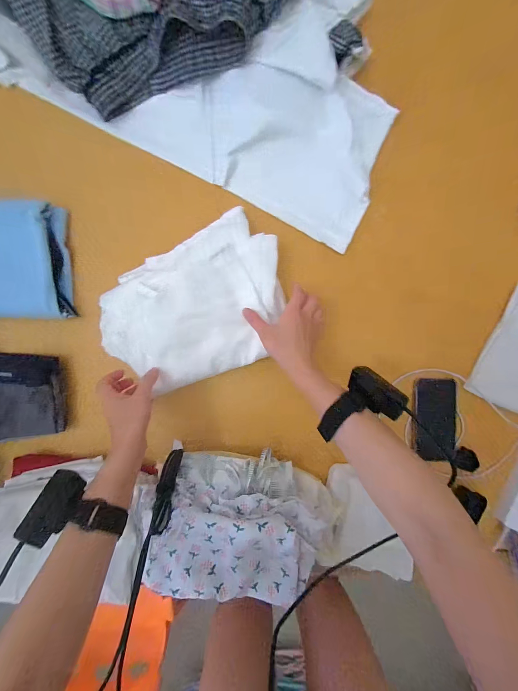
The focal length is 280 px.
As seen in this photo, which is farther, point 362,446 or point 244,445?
point 244,445

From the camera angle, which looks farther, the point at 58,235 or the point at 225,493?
the point at 58,235

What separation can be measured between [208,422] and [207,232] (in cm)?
33.3

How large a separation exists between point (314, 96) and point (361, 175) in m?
0.138

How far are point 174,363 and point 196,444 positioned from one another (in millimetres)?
177

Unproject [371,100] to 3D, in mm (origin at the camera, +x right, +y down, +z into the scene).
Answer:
(182, -396, 449)

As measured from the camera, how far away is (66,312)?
1.572 ft

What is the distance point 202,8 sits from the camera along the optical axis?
388 millimetres

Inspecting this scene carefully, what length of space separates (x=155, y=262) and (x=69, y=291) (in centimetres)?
17.8

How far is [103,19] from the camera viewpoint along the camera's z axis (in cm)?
40.7

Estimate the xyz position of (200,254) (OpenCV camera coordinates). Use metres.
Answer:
(-0.089, -0.139, 0.427)

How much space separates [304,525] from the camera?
408 mm

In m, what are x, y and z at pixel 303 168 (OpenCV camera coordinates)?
(0.076, -0.301, 0.472)

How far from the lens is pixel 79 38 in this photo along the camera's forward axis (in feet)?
1.351

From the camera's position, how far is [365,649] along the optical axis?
0.446m

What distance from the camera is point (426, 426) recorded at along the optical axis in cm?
50.1

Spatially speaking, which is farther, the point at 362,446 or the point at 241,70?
the point at 241,70

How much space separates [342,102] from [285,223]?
19.3 cm

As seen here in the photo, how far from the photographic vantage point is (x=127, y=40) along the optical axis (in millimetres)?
422

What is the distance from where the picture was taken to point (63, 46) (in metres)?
0.412

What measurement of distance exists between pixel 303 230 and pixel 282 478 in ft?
1.383
